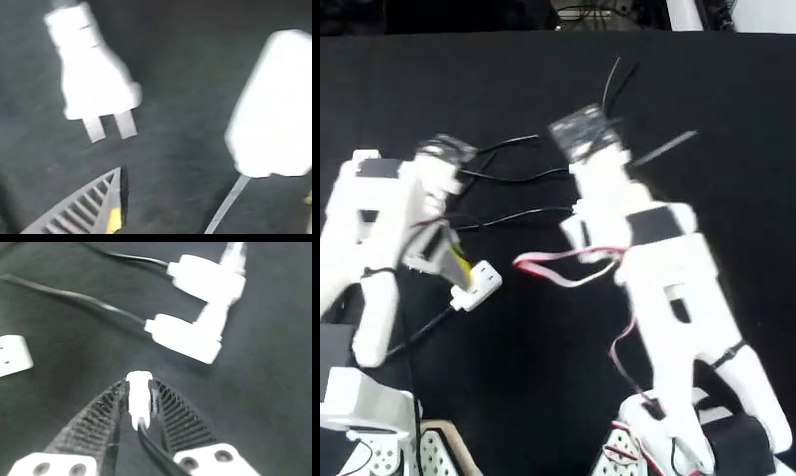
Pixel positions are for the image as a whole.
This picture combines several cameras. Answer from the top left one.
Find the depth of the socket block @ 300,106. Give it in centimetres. The socket block @ 300,106 has a depth from the camera of 12.5 cm.
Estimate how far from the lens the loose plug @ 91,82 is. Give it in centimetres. The loose plug @ 91,82 lies at roughly 13.1 cm from the camera.
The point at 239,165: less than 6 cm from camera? No.
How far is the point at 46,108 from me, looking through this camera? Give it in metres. The point at 46,108 is at a depth of 0.147 m.
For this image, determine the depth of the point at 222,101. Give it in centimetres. In this image, the depth of the point at 222,101 is roughly 14.9 cm.
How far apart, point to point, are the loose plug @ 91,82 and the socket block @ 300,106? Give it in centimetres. The Euclidean distance from the loose plug @ 91,82 to the socket block @ 300,106 measures 7.1 cm.
